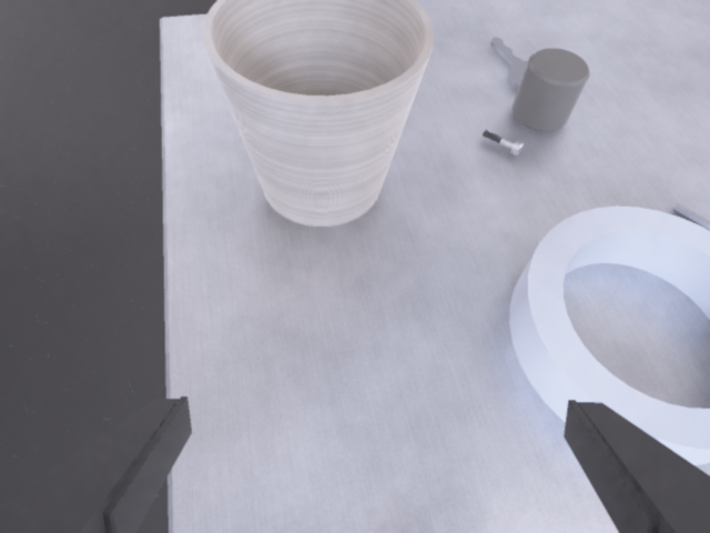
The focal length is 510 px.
- Work out how far left or right the key at (511, 61) is from the claw. Give it in centimetres. A rough figure will do.
- Something like 8 cm to the right.
- Work out how far left or right the bolt at (505, 142) is from the claw. Give it in centimetres. A rough figure will do.
- Something like 7 cm to the right.
- Work out how far left or right the cup at (320, 54) is from the claw. Give it in centimetres. A rough figure will do.
- Something like 3 cm to the left.
